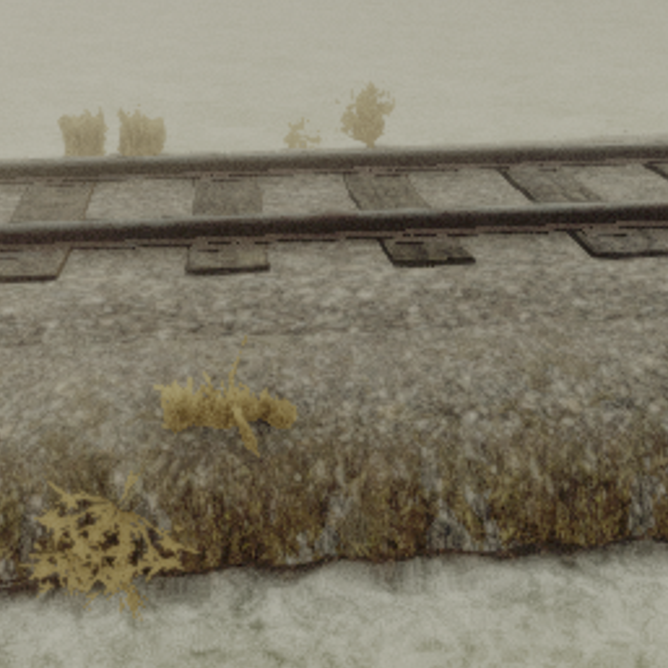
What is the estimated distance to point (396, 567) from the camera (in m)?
4.50

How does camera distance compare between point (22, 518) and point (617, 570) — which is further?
point (617, 570)

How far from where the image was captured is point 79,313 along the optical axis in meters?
5.21

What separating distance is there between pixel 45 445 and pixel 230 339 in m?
1.27

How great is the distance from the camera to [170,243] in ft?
19.3

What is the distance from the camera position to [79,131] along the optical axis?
28.4ft

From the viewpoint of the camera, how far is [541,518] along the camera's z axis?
4.62m

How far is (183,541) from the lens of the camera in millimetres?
4355

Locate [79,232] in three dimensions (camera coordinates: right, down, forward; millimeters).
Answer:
(-1812, -731, 5802)

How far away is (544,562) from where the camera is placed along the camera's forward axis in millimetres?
4629

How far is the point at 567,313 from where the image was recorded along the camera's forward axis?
18.1 ft

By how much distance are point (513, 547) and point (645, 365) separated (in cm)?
134

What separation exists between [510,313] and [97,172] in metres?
3.83

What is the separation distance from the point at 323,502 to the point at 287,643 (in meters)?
0.65

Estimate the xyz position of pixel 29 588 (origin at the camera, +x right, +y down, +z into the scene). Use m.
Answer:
(-1.47, 1.17, 4.30)

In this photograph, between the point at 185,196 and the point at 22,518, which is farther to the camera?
the point at 185,196

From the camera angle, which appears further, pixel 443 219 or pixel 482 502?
pixel 443 219

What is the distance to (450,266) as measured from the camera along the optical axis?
581 centimetres

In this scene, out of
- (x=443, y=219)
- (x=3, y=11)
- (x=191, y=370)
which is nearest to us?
(x=191, y=370)

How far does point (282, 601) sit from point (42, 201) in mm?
3844

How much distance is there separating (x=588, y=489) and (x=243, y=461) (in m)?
1.76

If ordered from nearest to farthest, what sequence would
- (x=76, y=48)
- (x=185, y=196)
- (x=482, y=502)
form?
1. (x=482, y=502)
2. (x=185, y=196)
3. (x=76, y=48)

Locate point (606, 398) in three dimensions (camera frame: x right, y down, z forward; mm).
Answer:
(1471, 298, 4830)
